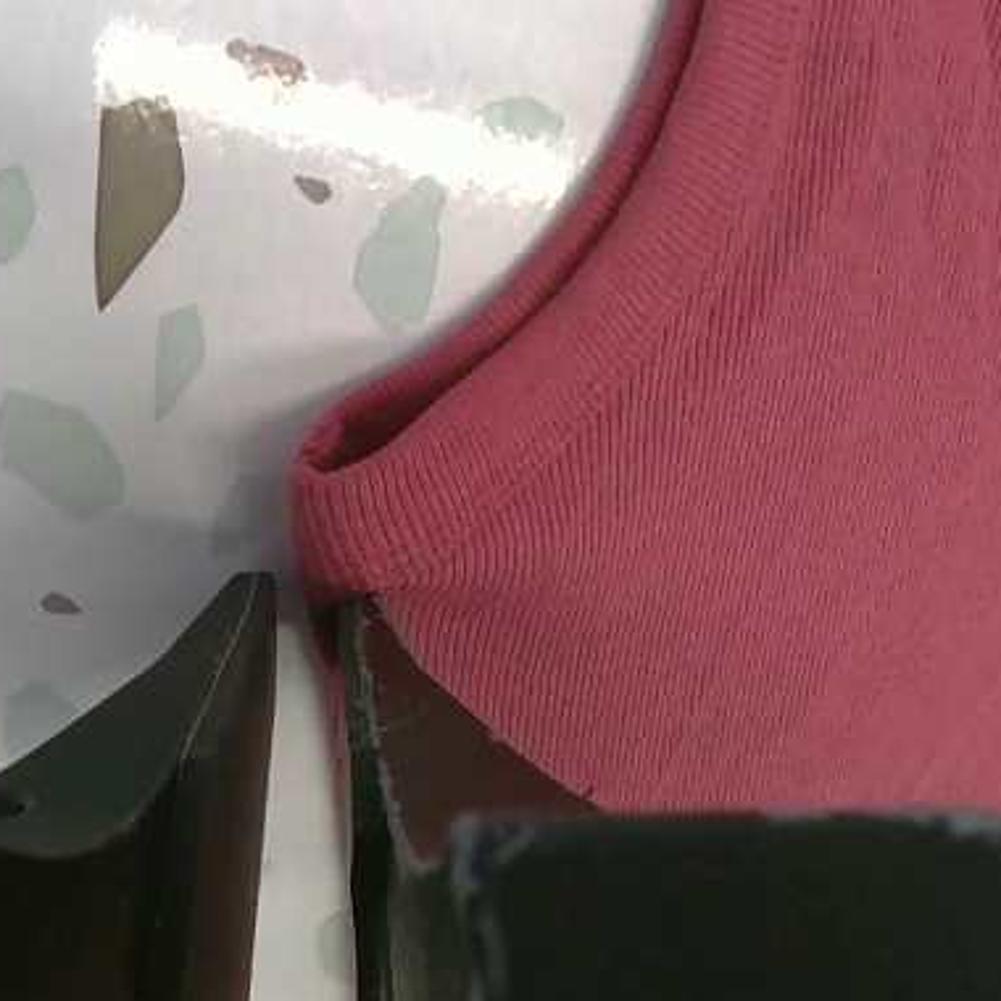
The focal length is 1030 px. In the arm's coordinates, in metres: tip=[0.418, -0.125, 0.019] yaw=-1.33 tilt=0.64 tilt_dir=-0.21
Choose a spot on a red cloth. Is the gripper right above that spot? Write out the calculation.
Red cloth: pixel (781, 501)
Where the gripper would land: (299, 590)
Gap right in the image ≈ 0.089 m
Gap up in the image ≈ 0.004 m
Image right, in the arm's axes = (cos(yaw), sin(yaw)) = (cos(-1.33), sin(-1.33)) = (0.238, -0.971)
Image up, in the arm's axes = (-sin(yaw), cos(yaw)) = (0.971, 0.238)
Move = gap right * image right + gap up * image up = 0.089 * (0.238, -0.971) + 0.004 * (0.971, 0.238) = (0.025, -0.085) m
New position = tip + move = (0.418, -0.125) + (0.025, -0.085) = (0.443, -0.210) m
Length of the move = sqrt(0.025^2 + (-0.085)^2) = 0.089 m
Lined up (within 0.02 m)? 0.089 >= 0.02, so no
